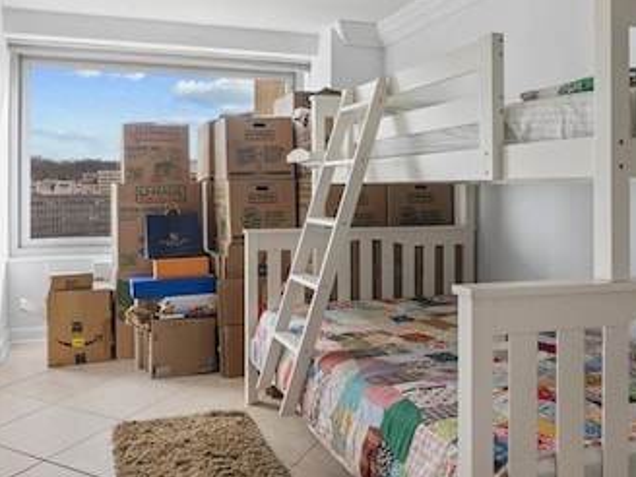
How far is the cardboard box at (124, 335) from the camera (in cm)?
379.7
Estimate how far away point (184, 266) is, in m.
3.636
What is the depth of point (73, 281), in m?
3.744
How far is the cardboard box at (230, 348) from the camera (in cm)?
348.8
